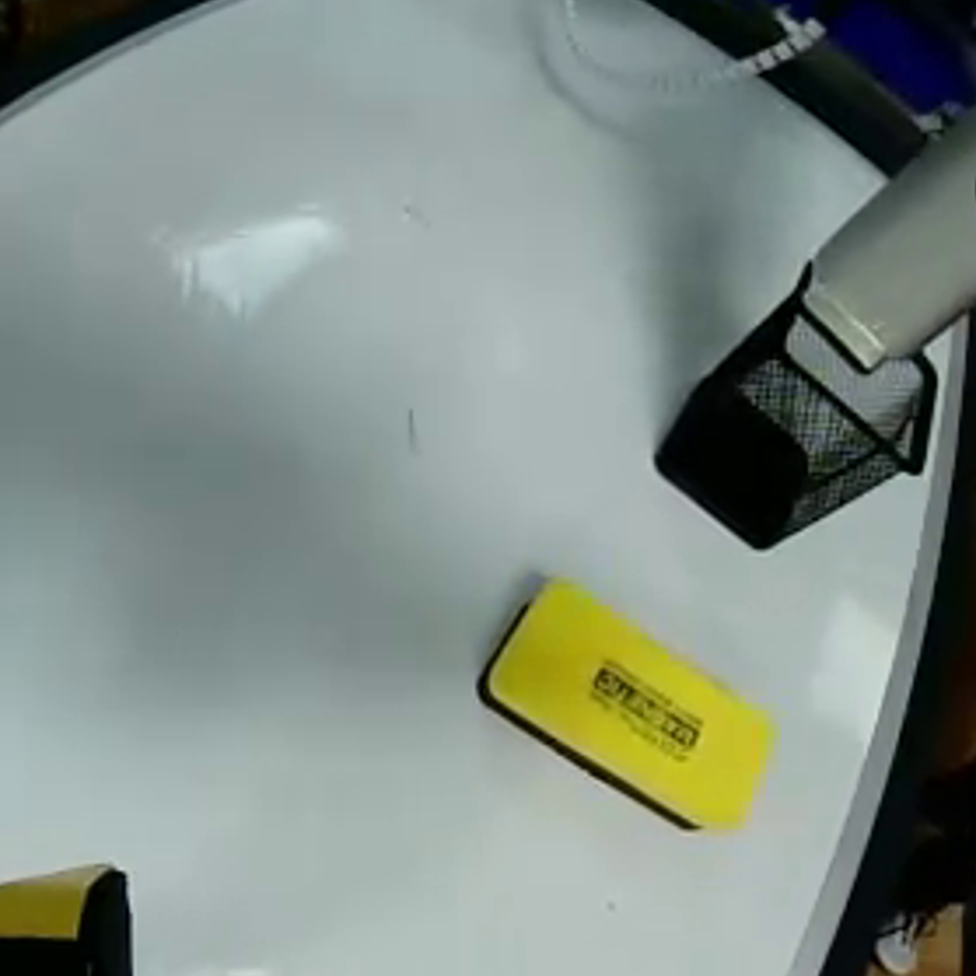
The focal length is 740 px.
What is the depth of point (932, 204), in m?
0.18
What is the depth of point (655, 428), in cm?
34.3
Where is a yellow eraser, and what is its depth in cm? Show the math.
Pixel: (578, 673)
Edges: (595, 771), (673, 654)
Size in pixels = √((673 - 595)² + (771 - 654)²) = 141 px
Physical size ≈ 5.3 cm
Depth = focal length × physical size / size in pixels = 740 × 5.3 / 141 = 27.8 cm
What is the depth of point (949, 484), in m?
0.43
